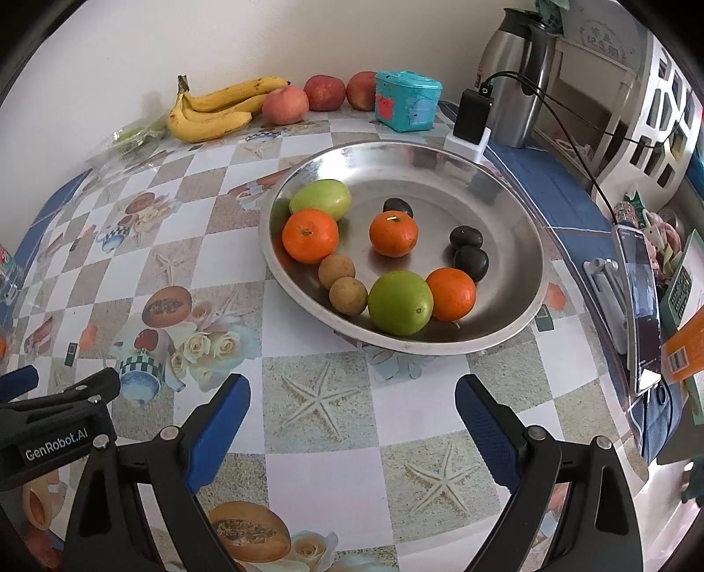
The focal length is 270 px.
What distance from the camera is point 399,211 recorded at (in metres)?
0.20

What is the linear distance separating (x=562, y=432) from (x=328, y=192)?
0.26 meters

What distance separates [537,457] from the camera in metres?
0.05

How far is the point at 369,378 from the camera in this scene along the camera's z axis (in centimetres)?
16.3

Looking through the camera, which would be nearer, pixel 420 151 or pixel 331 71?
pixel 420 151

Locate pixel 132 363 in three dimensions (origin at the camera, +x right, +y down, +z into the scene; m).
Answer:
(-0.171, 0.047, 0.157)

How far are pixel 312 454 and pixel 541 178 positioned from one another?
0.45 m

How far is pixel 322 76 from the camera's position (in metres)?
0.34

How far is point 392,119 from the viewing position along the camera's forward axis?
325mm

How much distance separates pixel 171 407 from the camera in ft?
0.48

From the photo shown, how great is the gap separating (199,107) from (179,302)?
39.6cm

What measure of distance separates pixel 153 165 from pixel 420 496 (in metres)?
0.53

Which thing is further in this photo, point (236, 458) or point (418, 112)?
point (418, 112)

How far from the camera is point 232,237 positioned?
223 mm

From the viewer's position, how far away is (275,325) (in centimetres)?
18.0

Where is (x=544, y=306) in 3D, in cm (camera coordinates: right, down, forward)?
(16.8, 0.3, 19.0)

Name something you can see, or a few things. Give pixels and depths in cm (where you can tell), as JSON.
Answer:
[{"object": "stand", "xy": [611, 308]}, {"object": "teal box", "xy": [408, 107], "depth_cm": 29.7}, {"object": "steel flask", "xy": [511, 101], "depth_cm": 29.9}, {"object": "steel plate", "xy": [497, 207], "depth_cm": 22.8}, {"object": "black charger", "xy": [472, 115], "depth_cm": 24.5}]

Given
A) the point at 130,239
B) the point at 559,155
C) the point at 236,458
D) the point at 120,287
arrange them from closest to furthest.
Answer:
1. the point at 236,458
2. the point at 120,287
3. the point at 130,239
4. the point at 559,155
